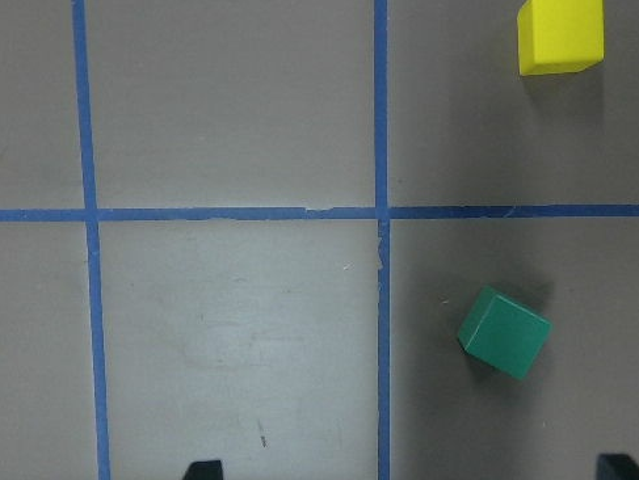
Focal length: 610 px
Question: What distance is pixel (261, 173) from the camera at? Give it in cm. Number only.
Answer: 49.8

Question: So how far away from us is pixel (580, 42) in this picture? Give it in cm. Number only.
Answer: 41.9

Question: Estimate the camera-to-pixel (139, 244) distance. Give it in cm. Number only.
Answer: 51.2

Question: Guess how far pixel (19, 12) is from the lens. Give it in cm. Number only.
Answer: 50.2

